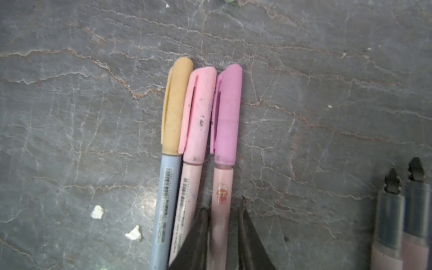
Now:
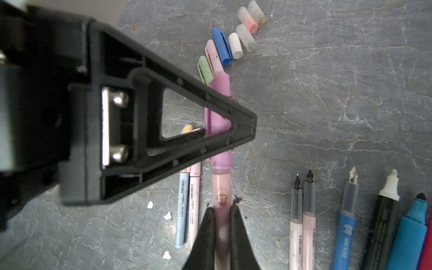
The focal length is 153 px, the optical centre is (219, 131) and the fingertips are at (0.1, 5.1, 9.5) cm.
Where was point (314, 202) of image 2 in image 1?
[426, 219]
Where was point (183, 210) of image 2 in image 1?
[165, 230]
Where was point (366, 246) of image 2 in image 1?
out of view
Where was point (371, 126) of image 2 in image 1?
out of view
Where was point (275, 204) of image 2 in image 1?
[342, 216]
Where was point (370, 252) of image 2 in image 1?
out of view
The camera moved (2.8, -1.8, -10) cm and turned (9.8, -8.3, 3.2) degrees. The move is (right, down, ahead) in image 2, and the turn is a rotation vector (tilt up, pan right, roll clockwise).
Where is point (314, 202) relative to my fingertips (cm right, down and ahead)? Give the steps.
Same point in image 1: (426, 219)
Lens distortion: small
With the camera's turn undone = (426, 219) rotated by (-9.8, 8.3, -3.2) degrees = (555, 273)
Parallax in x = 555 - 314 = 241 px
Pixels from centre = 555 - 219 = 336 px
Depth = (focal length * move right - pixels from centre * move ahead) / parallax = (153 * 2.8 - 336 * (-10)) / 241 = (428.4 - (-3360)) / 241 = 3788.4 / 241 = 15.7 cm
Right of the camera: about 9.7 cm
Down from the camera: about 6.9 cm
From the fingertips = (right, down, depth) - fingertips = (9.7, 6.9, 15.7) - (0.1, 5.1, 9.5) = (9.6, 1.8, 6.2) cm
Would the fingertips close on that exact spot? no
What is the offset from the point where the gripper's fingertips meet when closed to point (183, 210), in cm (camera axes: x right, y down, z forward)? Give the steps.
Same point in image 1: (165, 230)
Lens distortion: small
With the camera's turn undone = (165, 230) rotated by (-9.8, 8.3, -3.2) degrees = (190, 270)
Parallax in y = 270 - 210 = 60 px
Pixels from centre = 270 - 131 = 139 px
Depth = (focal length * move down - pixels from centre * move ahead) / parallax = (153 * (-1.8) - 139 * (-10)) / 60 = (-275.4 - (-1390)) / 60 = 1114.6 / 60 = 18.6 cm
Right of the camera: about -4.4 cm
Down from the camera: about 9.1 cm
From the fingertips = (right, down, depth) - fingertips = (-4.4, 9.1, 18.6) - (0.1, 5.1, 9.5) = (-4.5, 4.0, 9.1) cm
Would the fingertips close on that exact spot? no
